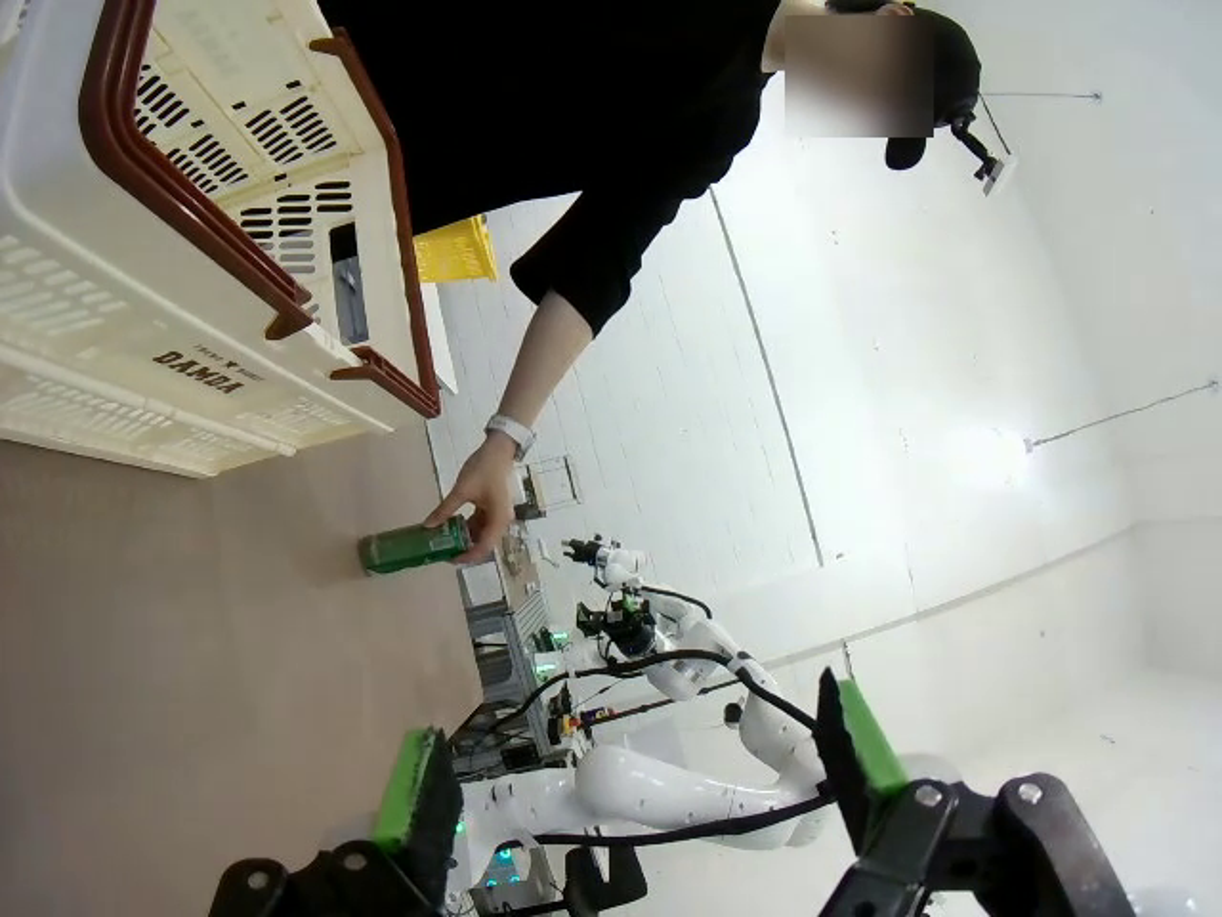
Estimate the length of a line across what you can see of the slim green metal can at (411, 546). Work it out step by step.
True span ≈ 13.2 cm
Endpoints: (361, 557), (468, 535)
Span in the image = √((468 − 361)² + (557 − 535)²) = 109 px
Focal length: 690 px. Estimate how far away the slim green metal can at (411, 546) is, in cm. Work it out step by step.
Depth = focal length × true span / span in the image = 690 × 13.2 / 109 = 83.6 cm
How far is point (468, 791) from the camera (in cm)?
103.4
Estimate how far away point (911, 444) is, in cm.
409.9
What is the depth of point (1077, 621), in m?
3.908
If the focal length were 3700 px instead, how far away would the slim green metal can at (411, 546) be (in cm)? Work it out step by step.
Depth = focal length × true span / span in the image = 3700 × 13.2 / 109 = 448.1 cm
